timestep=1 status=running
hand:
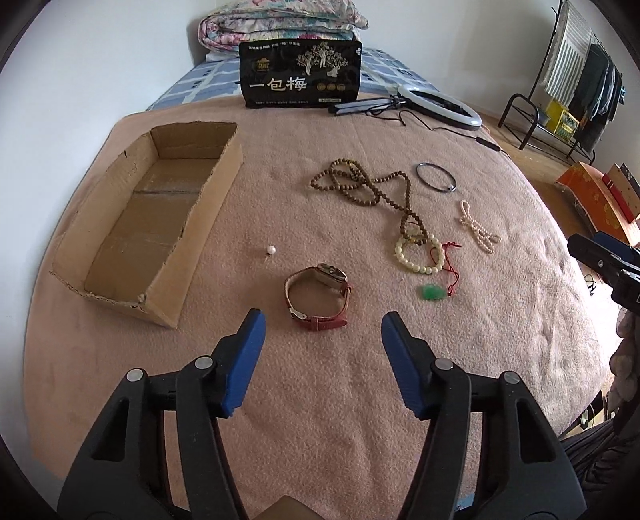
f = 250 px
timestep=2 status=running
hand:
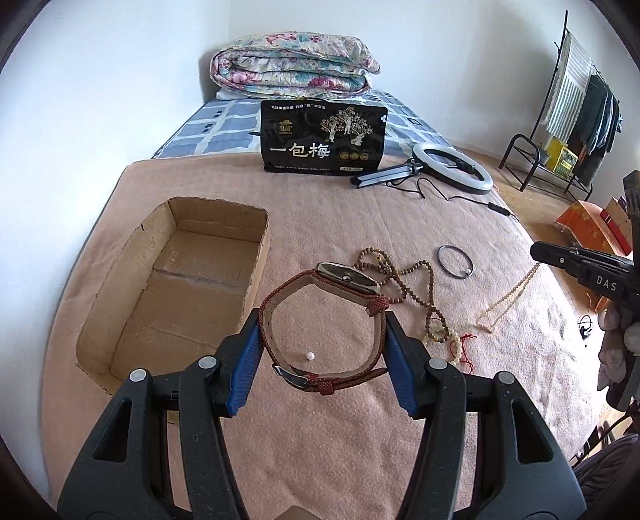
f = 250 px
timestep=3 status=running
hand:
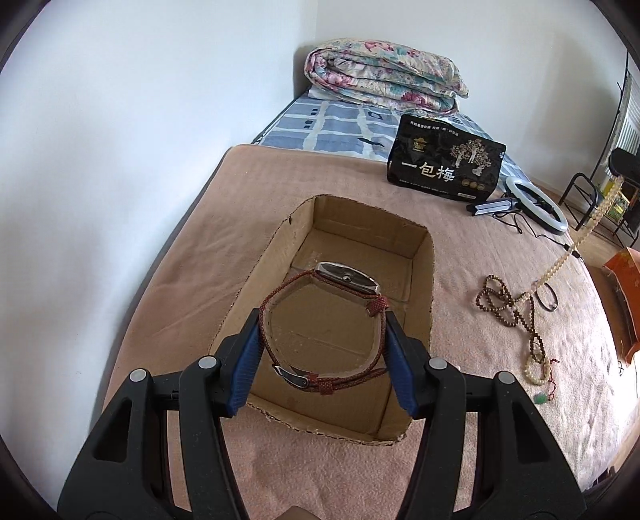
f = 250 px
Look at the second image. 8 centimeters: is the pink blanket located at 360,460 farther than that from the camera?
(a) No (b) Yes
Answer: b
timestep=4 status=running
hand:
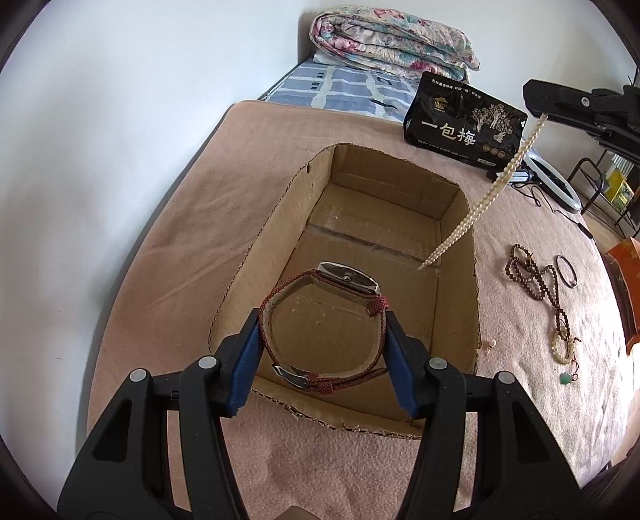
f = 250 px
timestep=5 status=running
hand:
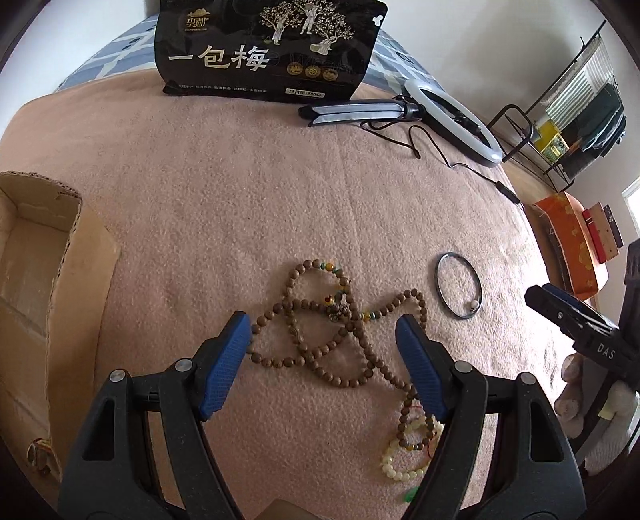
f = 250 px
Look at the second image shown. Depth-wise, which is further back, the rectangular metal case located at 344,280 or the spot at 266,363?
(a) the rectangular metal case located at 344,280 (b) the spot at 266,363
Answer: b
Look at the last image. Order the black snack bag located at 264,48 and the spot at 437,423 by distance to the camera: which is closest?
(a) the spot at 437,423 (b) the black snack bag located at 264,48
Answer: a
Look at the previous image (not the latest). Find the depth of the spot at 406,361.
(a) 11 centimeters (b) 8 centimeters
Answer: b
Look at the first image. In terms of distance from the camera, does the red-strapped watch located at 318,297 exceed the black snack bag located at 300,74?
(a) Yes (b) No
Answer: b
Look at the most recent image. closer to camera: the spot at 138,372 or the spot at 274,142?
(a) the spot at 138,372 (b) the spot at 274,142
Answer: a
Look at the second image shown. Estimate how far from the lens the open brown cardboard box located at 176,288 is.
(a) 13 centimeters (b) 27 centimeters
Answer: b
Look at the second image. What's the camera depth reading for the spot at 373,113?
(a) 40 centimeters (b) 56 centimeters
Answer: a
